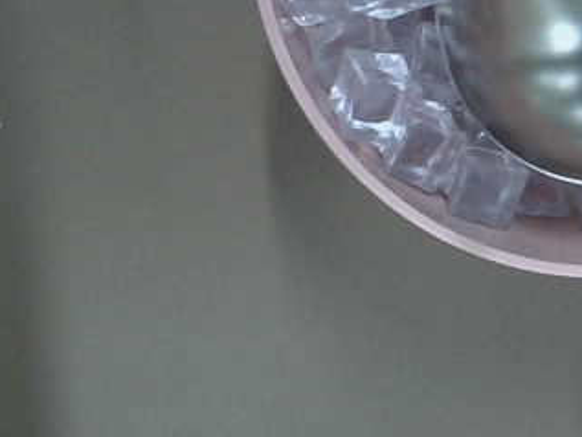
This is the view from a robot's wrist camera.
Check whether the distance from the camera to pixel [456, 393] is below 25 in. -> yes
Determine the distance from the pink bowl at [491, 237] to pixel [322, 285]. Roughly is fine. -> Estimated: 4 in.
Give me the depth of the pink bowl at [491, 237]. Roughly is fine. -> The camera is 10 in from the pink bowl at [491, 237].
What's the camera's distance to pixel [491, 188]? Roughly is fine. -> Roughly 10 in from the viewpoint.
